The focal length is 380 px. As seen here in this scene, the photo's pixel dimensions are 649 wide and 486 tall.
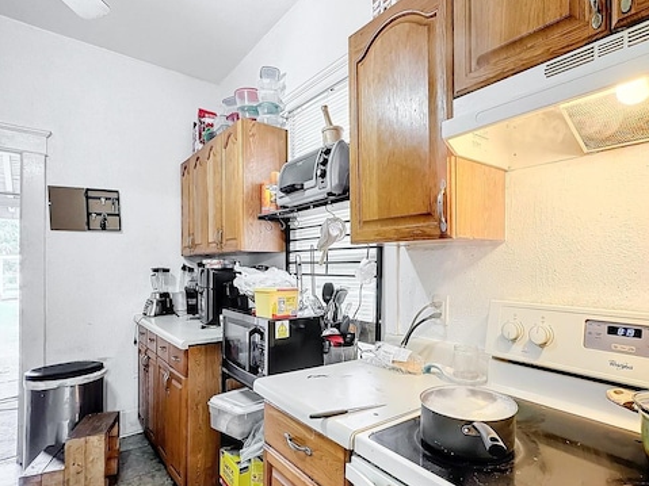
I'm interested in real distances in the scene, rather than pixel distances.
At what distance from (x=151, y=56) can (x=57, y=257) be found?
1.74 metres

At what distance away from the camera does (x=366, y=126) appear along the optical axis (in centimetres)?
136

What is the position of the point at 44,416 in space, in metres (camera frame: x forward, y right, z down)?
(2.49, -1.68, 1.06)

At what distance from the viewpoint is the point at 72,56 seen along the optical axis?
10.3ft

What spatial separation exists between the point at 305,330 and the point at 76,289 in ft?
7.43

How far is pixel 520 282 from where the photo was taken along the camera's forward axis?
1.15 meters

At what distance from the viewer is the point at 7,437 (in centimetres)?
324

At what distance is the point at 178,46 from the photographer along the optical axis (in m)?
3.08

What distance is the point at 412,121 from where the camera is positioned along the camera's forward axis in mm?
1159

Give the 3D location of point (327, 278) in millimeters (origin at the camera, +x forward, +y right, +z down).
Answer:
(2143, 29, 201)

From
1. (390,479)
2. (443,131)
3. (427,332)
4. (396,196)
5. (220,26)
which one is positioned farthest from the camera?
(220,26)

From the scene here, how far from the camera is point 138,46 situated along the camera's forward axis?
10.2ft

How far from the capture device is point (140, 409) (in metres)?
3.12

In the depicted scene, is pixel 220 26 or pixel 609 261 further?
pixel 220 26

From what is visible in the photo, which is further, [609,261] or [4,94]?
[4,94]

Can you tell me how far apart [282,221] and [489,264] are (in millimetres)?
1528

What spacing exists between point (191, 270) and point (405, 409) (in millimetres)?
2764

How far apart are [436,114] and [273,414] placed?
1.07 metres

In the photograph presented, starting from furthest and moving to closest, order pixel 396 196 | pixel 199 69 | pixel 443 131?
1. pixel 199 69
2. pixel 396 196
3. pixel 443 131

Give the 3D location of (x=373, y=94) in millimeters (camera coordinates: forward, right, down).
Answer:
(1336, 181, -529)

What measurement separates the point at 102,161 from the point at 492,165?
122 inches

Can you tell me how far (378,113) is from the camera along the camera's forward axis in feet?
4.28
